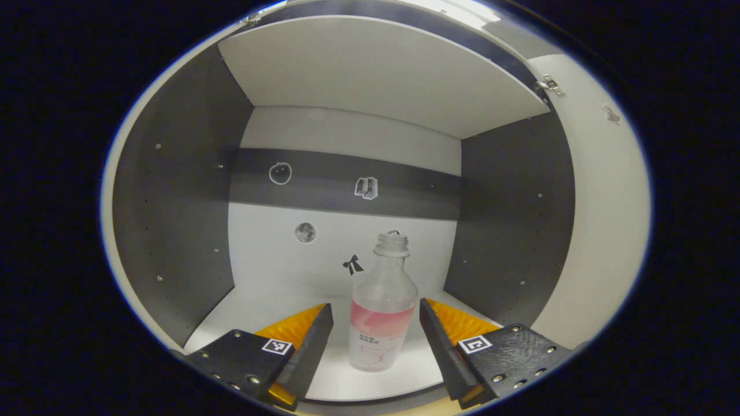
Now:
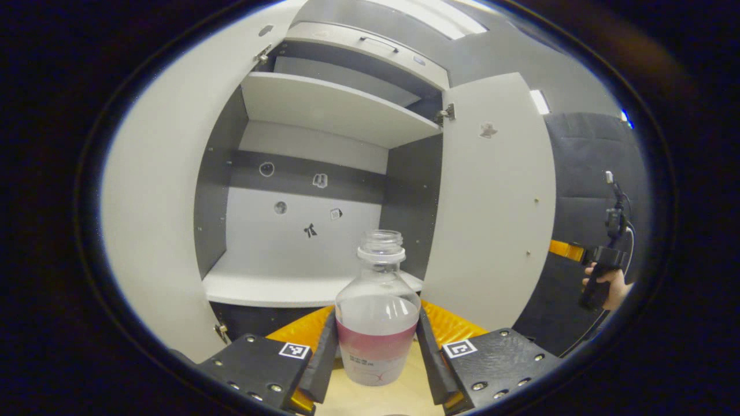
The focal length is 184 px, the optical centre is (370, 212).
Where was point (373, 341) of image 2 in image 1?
moved
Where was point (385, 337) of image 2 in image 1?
moved
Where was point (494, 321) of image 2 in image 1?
out of view
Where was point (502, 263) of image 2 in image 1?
out of view
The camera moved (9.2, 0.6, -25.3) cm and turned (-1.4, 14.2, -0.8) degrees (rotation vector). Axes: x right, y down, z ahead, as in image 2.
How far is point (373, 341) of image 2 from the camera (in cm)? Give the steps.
Match in image 1: it moved, so can't triangulate
Estimated depth: about 8.4 cm
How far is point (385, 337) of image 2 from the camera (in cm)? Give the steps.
Match in image 1: it moved, so can't triangulate
Estimated depth: about 8.5 cm
